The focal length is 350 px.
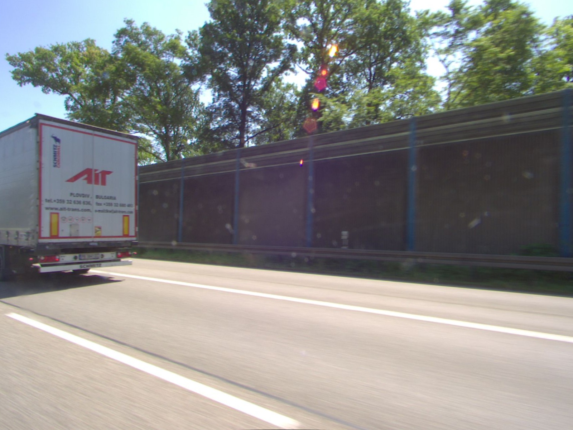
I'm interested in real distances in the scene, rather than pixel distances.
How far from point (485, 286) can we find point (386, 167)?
16.5 ft

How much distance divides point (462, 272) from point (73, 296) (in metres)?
9.73

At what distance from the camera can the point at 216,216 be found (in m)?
17.1

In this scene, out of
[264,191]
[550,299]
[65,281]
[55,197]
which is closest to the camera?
[550,299]

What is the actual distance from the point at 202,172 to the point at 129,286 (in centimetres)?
985

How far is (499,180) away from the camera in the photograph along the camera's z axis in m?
10.4

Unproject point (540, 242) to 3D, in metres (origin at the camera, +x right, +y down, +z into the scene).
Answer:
(6.92, 0.71, 9.67)

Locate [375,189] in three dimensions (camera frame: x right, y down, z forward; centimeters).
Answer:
(313, -88, 1252)

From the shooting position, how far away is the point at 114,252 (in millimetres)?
9736

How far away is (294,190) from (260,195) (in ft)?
6.05

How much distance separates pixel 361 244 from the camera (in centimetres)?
1271

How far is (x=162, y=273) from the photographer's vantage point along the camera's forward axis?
11.4 metres

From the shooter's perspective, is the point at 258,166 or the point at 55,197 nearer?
the point at 55,197

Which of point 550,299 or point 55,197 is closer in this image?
point 550,299

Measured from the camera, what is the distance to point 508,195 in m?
10.2

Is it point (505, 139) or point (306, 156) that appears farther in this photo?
point (306, 156)

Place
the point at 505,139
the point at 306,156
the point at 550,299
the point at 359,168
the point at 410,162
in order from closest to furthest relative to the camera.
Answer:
the point at 550,299, the point at 505,139, the point at 410,162, the point at 359,168, the point at 306,156

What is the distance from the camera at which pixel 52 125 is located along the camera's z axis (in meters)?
8.12

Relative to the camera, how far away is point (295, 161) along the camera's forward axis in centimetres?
1466

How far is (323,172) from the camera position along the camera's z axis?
1377 centimetres

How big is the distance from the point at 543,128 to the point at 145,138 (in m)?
11.2

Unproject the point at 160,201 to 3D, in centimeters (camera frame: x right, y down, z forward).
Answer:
(-712, -71, 1974)

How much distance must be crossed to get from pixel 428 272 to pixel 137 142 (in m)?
9.08
